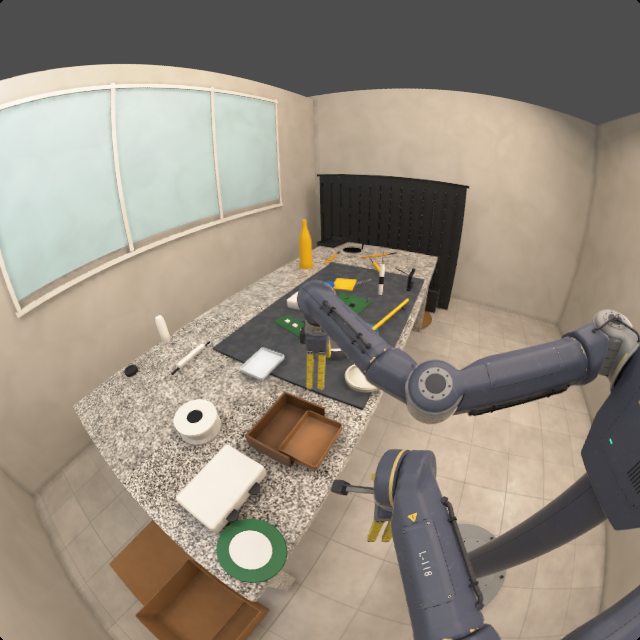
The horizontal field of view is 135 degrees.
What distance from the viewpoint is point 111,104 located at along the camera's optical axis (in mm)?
966

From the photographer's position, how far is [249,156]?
7.367 ft

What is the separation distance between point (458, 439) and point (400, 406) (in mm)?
493

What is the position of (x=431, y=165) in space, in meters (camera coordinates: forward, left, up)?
(2.607, -1.289, 1.786)

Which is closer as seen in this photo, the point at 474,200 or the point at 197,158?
the point at 197,158

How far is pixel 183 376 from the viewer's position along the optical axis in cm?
104.5

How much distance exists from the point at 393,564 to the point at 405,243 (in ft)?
9.550

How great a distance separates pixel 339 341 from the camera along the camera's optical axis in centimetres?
55.2

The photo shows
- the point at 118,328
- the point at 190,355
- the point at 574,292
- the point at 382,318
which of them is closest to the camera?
the point at 190,355

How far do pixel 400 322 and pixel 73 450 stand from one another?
2454 mm

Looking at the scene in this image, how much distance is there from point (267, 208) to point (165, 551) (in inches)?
118.92

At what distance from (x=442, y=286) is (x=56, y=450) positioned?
3.981m

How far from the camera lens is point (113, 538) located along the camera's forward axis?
0.877m

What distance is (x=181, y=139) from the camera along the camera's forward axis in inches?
61.73

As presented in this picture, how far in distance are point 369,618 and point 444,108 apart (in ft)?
13.720

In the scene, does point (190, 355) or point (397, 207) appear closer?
point (190, 355)

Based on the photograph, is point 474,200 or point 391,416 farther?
point 474,200

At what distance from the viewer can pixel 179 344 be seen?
4.075 feet

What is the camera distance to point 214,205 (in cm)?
209.0

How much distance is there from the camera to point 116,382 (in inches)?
38.81

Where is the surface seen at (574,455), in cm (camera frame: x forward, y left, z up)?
(118.3, -187.0, -99.6)

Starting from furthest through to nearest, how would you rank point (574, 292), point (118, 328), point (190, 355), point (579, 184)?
point (574, 292), point (579, 184), point (118, 328), point (190, 355)

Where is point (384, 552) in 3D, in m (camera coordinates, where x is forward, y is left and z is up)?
(0.983, -0.323, -1.165)
